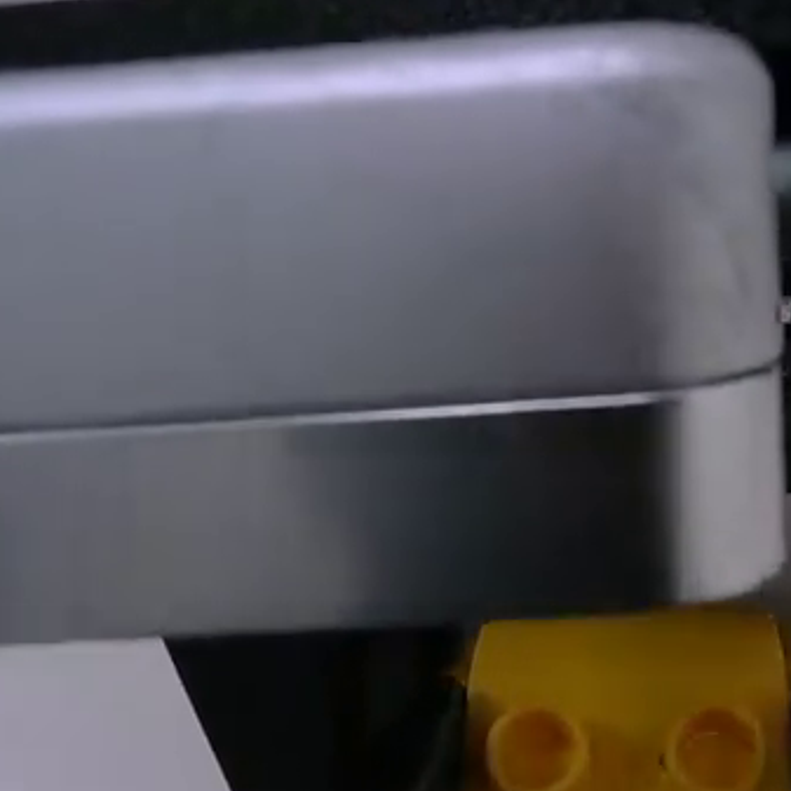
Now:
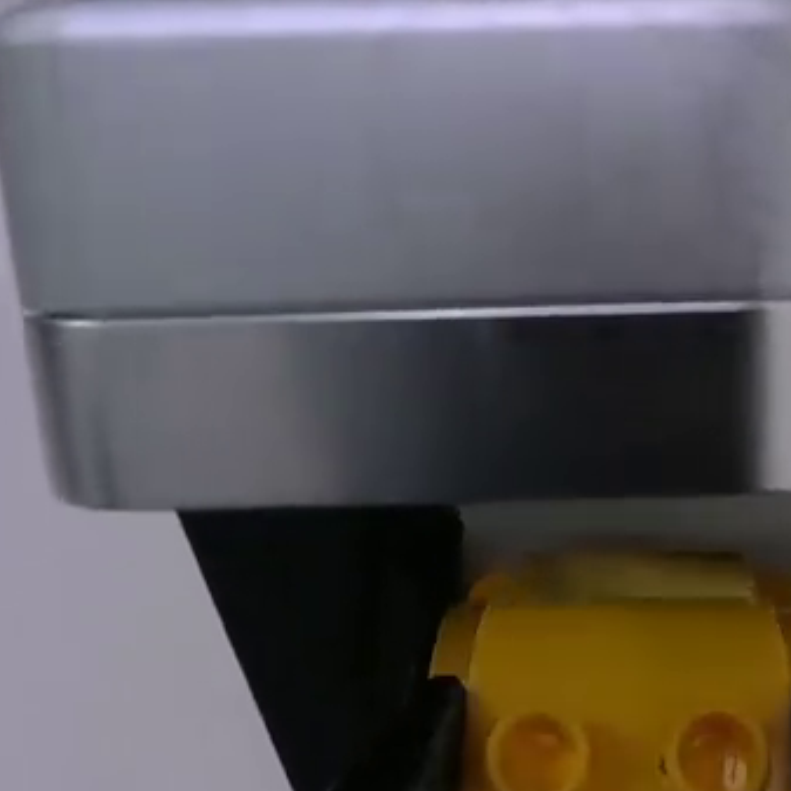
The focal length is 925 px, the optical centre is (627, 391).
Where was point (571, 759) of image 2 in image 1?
moved
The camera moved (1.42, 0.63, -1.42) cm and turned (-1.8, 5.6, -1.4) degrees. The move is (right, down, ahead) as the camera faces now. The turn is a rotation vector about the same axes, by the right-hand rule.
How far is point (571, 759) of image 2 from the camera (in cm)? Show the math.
In image 1: it moved, so can't triangulate
Depth ≈ 8.5 cm
